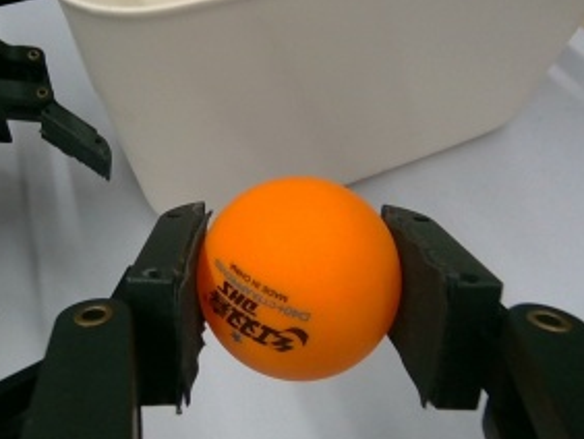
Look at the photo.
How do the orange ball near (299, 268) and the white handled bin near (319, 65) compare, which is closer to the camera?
the orange ball

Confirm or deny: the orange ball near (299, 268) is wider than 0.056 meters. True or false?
false

